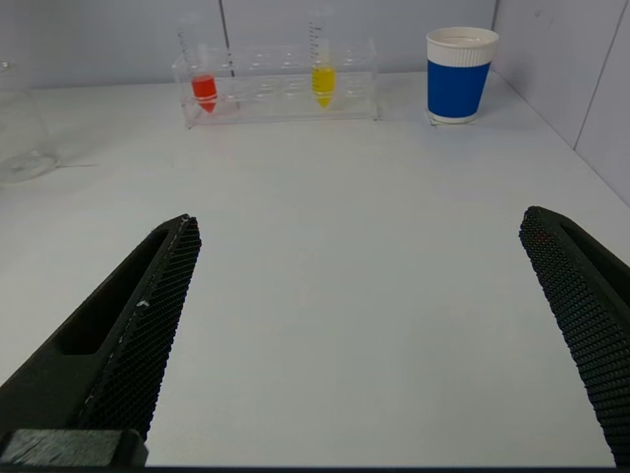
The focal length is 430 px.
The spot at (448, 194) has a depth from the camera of 0.38 m.
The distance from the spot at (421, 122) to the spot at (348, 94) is 0.10 m.
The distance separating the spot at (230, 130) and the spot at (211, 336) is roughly 0.31 m.
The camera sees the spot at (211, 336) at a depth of 0.27 m.
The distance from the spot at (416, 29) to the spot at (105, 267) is 0.55 m.
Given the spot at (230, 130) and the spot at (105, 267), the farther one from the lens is the spot at (230, 130).
